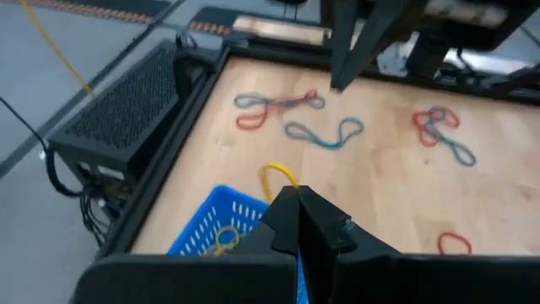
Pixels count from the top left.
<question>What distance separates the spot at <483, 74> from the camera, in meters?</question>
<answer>0.513m.</answer>
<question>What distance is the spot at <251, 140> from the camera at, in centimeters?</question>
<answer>38.5cm.</answer>
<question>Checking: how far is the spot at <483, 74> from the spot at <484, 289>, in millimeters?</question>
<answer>628mm.</answer>
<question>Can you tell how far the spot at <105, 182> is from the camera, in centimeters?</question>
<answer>79.9cm.</answer>
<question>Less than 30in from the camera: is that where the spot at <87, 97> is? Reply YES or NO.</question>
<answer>NO.</answer>
